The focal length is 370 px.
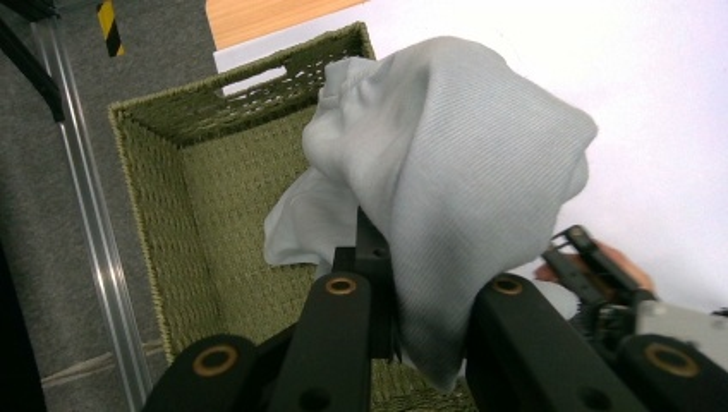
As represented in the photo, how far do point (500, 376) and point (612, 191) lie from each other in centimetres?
45.7

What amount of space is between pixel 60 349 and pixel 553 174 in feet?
4.986

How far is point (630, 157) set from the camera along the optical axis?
0.434 metres

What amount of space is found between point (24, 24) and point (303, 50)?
4.671 ft

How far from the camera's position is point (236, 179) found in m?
0.450

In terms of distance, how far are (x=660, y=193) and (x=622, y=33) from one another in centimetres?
19.6

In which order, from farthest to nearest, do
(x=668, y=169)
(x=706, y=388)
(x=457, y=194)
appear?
(x=668, y=169)
(x=457, y=194)
(x=706, y=388)

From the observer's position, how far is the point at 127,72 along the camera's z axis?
117.5 centimetres

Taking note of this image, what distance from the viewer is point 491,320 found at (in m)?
0.068

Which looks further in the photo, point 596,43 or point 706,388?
point 596,43

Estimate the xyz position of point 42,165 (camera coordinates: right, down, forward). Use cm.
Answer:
(-103.6, -13.1, 118.8)

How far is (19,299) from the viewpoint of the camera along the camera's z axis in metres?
1.164

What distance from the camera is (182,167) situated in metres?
0.454

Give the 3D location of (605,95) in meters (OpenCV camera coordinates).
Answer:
(0.287, -0.133, 0.441)

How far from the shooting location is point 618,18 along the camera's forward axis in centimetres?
44.7

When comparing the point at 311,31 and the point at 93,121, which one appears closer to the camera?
the point at 311,31

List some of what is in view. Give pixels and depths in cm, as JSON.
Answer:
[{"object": "cloth", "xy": [455, 162], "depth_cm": 7.3}, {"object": "basket", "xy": [206, 198], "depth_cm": 45.1}, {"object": "table", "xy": [653, 103], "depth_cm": 43.7}]

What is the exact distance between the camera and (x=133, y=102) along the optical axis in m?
0.357
